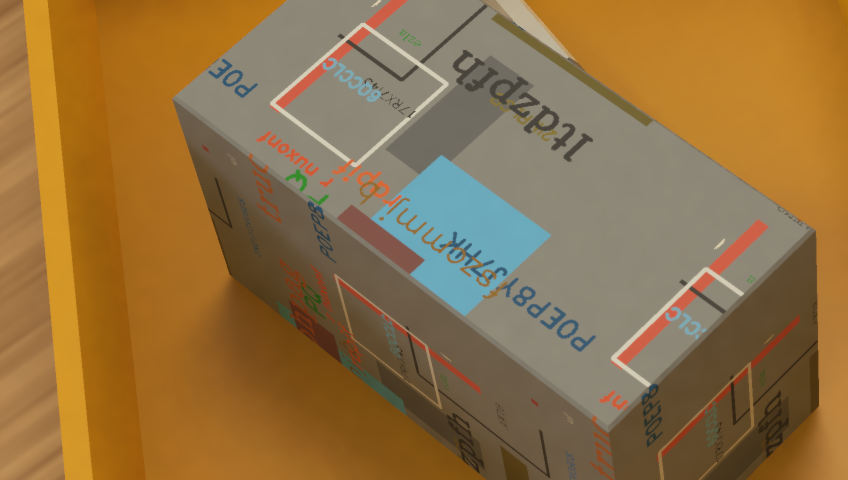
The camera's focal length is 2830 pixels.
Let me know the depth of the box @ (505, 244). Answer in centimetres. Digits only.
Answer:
60.0
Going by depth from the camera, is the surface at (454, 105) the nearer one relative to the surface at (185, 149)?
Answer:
Yep
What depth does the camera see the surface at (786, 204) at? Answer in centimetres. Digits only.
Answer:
68.6
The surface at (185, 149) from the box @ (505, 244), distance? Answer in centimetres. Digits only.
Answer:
14.3
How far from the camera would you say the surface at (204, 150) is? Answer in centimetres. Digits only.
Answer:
64.2
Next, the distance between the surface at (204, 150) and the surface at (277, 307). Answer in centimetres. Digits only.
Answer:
5.6
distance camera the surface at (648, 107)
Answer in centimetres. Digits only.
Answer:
70.7
